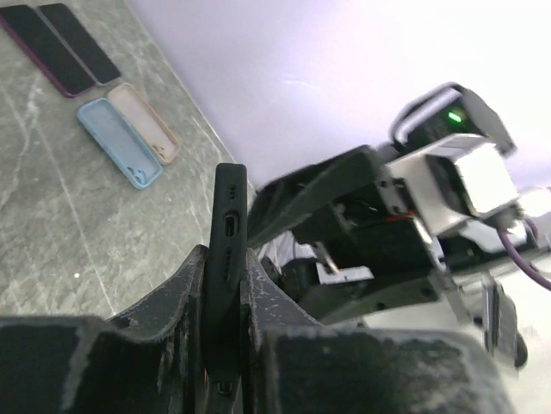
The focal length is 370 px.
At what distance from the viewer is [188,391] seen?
0.086 m

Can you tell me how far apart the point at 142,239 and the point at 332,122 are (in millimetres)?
480

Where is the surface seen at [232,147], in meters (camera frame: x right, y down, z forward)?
(-0.106, -0.144, 0.905)

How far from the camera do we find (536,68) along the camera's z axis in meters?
0.702

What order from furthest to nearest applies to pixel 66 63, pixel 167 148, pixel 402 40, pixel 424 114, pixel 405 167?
pixel 402 40 → pixel 167 148 → pixel 66 63 → pixel 424 114 → pixel 405 167

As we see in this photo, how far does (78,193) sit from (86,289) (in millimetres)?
132

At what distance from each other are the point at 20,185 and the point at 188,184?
12.09 inches

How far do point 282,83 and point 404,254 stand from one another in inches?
24.35

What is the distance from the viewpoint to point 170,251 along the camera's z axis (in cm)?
58.7

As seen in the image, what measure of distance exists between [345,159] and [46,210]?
0.385m

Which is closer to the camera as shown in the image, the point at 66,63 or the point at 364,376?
the point at 364,376

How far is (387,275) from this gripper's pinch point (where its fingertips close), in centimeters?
16.3

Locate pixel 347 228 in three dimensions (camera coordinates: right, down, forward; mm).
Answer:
(52, 16, 279)

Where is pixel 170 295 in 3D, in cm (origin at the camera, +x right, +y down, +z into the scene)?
(-2.6, 2.2, 9.1)

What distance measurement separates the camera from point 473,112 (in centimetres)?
27.8

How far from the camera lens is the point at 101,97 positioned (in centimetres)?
57.6

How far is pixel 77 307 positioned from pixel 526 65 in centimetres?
82.7

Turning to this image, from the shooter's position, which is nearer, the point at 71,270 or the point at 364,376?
the point at 364,376

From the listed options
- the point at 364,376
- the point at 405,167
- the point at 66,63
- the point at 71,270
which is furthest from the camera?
the point at 66,63

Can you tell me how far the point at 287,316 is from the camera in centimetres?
8.1

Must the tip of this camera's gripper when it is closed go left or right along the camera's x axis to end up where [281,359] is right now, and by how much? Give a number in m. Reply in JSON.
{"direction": "right", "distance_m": 0.020}

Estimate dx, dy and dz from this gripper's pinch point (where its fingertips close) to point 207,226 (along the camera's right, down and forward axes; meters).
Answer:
(-0.108, 0.018, 0.541)

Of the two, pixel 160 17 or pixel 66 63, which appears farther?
pixel 160 17

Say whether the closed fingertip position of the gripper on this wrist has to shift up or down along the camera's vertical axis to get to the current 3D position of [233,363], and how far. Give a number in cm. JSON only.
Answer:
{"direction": "down", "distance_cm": 2.7}

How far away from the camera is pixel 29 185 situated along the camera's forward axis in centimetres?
43.1

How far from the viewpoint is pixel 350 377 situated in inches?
1.29

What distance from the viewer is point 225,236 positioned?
121 millimetres
